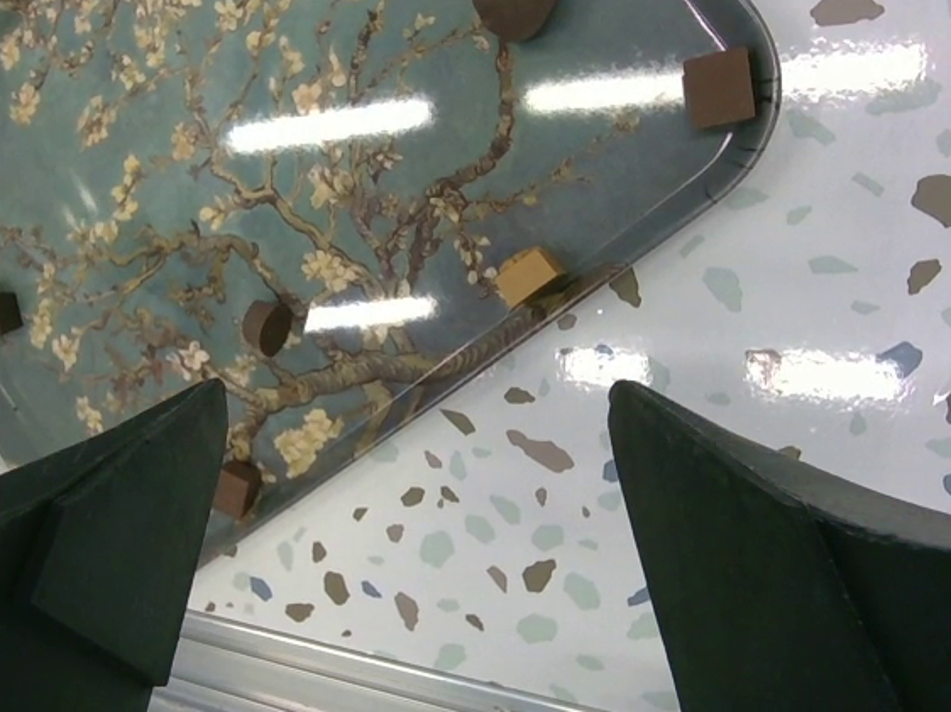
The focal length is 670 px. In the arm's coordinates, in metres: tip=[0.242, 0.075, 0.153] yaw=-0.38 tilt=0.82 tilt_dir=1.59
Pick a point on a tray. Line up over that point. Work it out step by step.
Tray: at (197, 110)
Going straight down, the gripper lands at: (542, 322)
Error right in the picture ≈ -0.170 m
Error up in the picture ≈ 0.092 m
Picture right, in the arm's axes = (cos(yaw), sin(yaw)) = (cos(-0.38), sin(-0.38)) = (0.929, -0.371)
Picture up, in the arm's axes = (-sin(yaw), cos(yaw)) = (0.371, 0.929)
Move = error right · picture right + error up · picture up = -0.170 · (0.929, -0.371) + 0.092 · (0.371, 0.929) = (-0.124, 0.149) m
New position = tip + move = (0.242, 0.075) + (-0.124, 0.149) = (0.118, 0.224) m
Length of the move = √((-0.124)² + 0.149²) = 0.194 m
Lined up already (within 0.02 m)? 0.194 ≥ 0.02, so no
